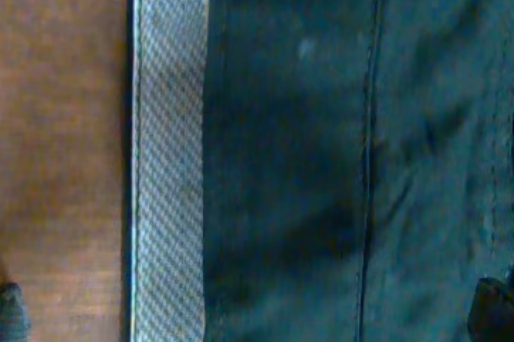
* **the dark grey garment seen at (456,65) horizontal side vs hand:** right
* **the dark grey garment height off gripper centerline, wrist view:** 0.03 metres up
